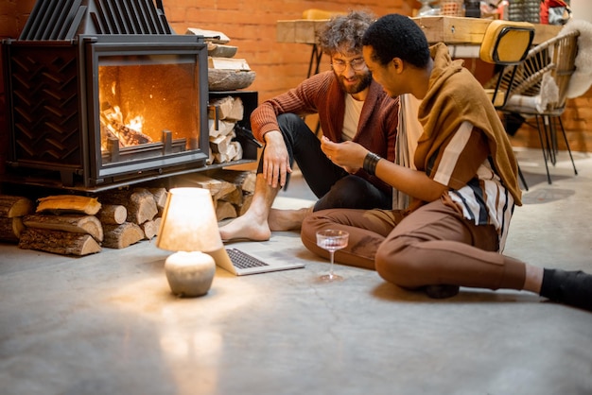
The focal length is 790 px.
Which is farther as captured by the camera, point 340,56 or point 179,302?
point 340,56

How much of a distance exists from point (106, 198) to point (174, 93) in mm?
580

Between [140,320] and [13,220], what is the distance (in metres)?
1.16

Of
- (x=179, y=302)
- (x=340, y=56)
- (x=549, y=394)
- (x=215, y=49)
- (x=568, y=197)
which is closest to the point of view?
(x=549, y=394)

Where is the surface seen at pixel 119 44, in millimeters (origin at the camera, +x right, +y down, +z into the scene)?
(-682, -590, 3070)

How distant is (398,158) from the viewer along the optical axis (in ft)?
9.99

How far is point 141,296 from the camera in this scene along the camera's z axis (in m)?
2.58

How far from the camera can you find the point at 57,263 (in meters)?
2.98

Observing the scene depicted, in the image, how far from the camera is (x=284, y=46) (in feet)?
16.4

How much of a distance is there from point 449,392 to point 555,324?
1.99 feet

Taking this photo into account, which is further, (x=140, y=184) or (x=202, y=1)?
(x=202, y=1)

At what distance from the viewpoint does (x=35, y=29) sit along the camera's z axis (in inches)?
125

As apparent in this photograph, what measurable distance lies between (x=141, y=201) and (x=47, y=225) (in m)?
0.38

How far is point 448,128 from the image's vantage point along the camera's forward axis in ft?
8.29

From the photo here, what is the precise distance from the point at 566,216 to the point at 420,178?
1.57 meters

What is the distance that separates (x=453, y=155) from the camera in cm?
253

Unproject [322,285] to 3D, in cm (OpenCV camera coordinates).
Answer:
(9, 30, 269)

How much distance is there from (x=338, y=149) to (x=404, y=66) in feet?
1.26

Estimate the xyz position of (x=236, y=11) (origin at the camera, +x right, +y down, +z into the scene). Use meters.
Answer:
(-0.34, -1.06, 4.54)

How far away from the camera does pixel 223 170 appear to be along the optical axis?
3.91 m

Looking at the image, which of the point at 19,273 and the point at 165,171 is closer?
the point at 19,273

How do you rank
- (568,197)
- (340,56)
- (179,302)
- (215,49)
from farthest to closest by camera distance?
(568,197)
(215,49)
(340,56)
(179,302)

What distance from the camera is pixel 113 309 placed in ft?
8.05
